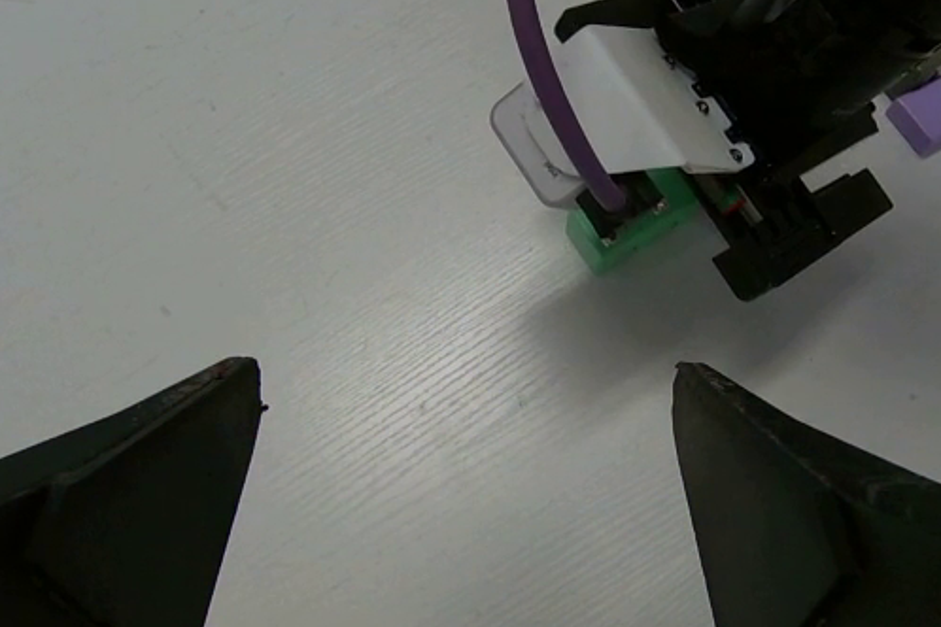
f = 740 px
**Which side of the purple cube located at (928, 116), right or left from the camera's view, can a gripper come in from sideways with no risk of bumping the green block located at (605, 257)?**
right

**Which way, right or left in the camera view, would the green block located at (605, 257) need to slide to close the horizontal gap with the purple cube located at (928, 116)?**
right

